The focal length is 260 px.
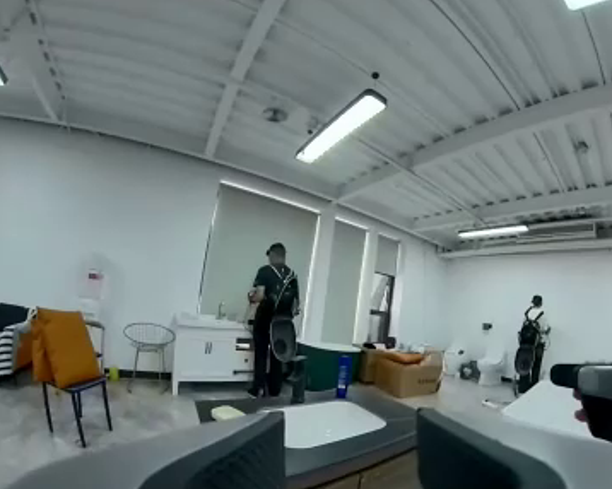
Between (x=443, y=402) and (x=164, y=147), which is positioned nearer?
(x=443, y=402)

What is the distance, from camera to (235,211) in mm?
3664

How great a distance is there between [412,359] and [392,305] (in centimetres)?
182.3

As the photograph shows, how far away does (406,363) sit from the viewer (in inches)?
122.06

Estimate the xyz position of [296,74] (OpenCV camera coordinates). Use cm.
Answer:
(-12.4, -142.8, 206.1)

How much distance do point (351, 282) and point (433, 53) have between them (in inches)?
138.71

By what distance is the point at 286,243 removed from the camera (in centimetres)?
397.7

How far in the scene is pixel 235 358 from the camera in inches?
109.62

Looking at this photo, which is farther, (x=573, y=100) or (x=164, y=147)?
(x=164, y=147)

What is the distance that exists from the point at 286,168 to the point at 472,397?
4380mm

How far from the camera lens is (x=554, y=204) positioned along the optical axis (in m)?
2.539

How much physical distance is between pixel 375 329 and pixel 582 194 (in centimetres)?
410.7

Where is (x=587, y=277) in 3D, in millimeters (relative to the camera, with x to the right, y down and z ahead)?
(4794, 370, 2828)

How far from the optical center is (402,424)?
0.751 metres

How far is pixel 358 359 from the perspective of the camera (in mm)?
3449

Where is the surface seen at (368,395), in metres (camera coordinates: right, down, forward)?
(0.273, 0.710, 1.052)

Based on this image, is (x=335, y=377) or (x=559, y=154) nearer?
(x=559, y=154)

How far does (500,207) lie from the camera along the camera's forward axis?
3267mm

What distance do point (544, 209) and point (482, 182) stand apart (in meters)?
1.008

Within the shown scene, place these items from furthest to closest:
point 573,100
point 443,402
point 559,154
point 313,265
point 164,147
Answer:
point 313,265, point 164,147, point 443,402, point 559,154, point 573,100

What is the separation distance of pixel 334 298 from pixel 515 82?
3673 mm

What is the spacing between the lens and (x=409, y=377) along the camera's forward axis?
2976mm

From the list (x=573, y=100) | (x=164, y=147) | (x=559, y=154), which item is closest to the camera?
(x=573, y=100)
